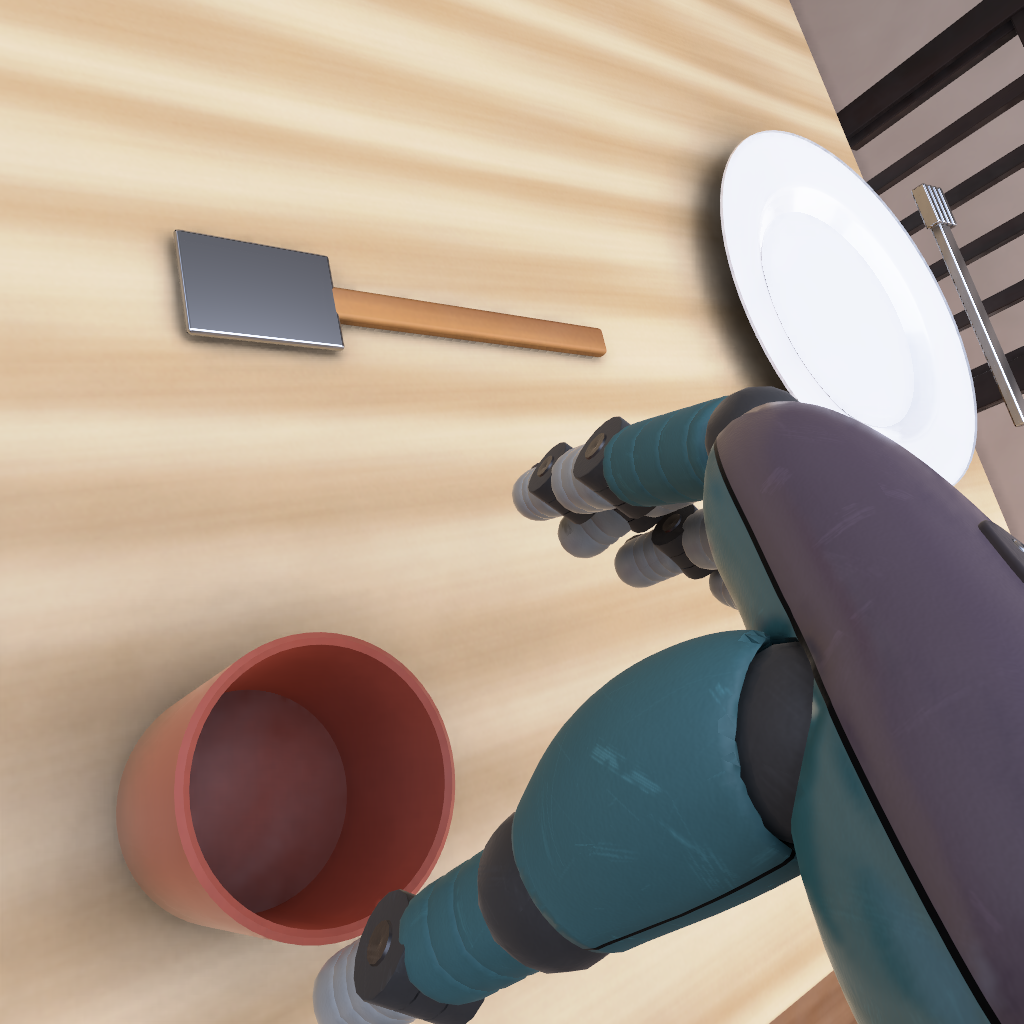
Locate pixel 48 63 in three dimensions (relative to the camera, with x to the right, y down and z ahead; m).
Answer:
(-0.150, -0.145, 0.287)

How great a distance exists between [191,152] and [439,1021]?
0.930ft

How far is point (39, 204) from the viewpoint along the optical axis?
0.883 ft

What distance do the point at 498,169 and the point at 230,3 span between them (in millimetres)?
126

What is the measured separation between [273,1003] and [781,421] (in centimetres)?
20.7

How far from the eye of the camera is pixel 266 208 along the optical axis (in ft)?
1.045

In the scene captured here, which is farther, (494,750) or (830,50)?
(830,50)

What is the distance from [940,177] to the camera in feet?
7.290

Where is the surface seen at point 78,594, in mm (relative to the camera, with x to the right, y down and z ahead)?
(-117, 22, 240)

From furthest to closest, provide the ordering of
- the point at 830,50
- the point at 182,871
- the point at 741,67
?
the point at 830,50
the point at 741,67
the point at 182,871

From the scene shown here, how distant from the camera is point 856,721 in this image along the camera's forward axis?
84 millimetres

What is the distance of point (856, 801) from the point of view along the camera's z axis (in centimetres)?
8.0

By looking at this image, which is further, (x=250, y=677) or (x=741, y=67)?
(x=741, y=67)

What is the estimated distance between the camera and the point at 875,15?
2300mm

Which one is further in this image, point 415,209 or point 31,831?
point 415,209

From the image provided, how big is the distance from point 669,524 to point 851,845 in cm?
14.4

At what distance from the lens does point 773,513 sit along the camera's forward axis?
0.364 ft

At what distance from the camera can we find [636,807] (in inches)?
3.91

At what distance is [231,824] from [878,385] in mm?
454

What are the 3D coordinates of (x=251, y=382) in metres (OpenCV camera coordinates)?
(-0.086, -0.043, 0.292)

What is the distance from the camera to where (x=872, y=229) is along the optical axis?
0.583 m

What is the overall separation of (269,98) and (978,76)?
234.2 cm

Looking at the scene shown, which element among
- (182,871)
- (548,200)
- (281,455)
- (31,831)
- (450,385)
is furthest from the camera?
(548,200)
